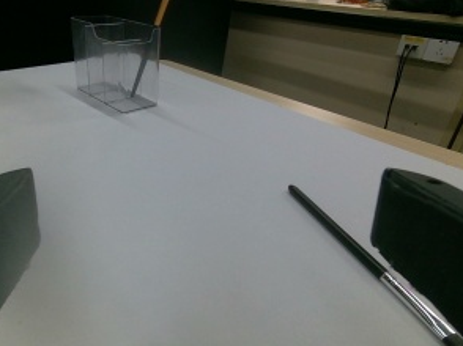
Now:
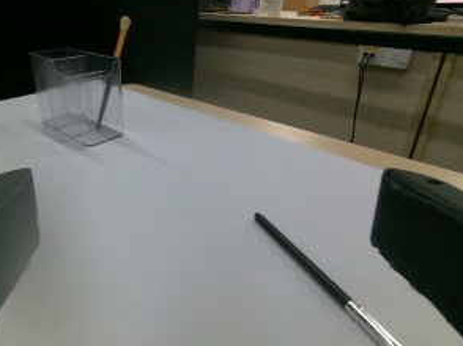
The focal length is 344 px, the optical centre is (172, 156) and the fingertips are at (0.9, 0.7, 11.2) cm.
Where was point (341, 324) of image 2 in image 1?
[377, 294]
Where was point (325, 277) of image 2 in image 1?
[360, 248]
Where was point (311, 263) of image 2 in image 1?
[345, 234]
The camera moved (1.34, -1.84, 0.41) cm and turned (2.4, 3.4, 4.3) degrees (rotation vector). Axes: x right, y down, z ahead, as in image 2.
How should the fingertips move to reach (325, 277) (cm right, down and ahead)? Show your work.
In image 1: (360, 248)
Lens distortion: small
Corrected for the turn = (360, 248) rotated by (-2.4, -3.4, -4.3) degrees = (343, 247)
Disparity in y = 247 - 277 = -30 px
Pixels from centre = 247 - 156 = 91 px
Depth = (focal length × move down - pixels from centre × move ahead) / disparity = (344 × (-1.84) - 91 × 0.41) / (-30) = (-632.96 - 37.31) / (-30) = -670.27 / (-30) = 22.3 cm
Right of the camera = (x - centre x) × depth / focal length = (325 - 172) × 22.3 / 344 = 9.9 cm
Down from the camera = (y - centre y) × depth / focal length = (277 - 156) × 22.3 / 344 = 7.8 cm
From the fingertips = (right, down, depth) - fingertips = (9.9, 7.8, 22.3) - (0.9, 0.7, 11.2) = (9.0, 7.1, 11.1) cm
Would the fingertips close on that exact spot? no
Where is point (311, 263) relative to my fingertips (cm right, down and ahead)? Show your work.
In image 1: (345, 234)
Lens distortion: small
Corrected for the turn = (345, 234) rotated by (-2.4, -3.4, -4.3) degrees = (327, 235)
Disparity in y = 235 - 263 = -28 px
Pixels from centre = 235 - 156 = 79 px
Depth = (focal length × move down - pixels from centre × move ahead) / disparity = (344 × (-1.84) - 79 × 0.41) / (-28) = (-632.96 - 32.39) / (-28) = -665.35 / (-28) = 23.8 cm
Right of the camera = (x - centre x) × depth / focal length = (311 - 172) × 23.8 / 344 = 9.6 cm
Down from the camera = (y - centre y) × depth / focal length = (263 - 156) × 23.8 / 344 = 7.4 cm
From the fingertips = (right, down, depth) - fingertips = (9.6, 7.4, 23.8) - (0.9, 0.7, 11.2) = (8.7, 6.7, 12.6) cm
Would the fingertips close on that exact spot? no
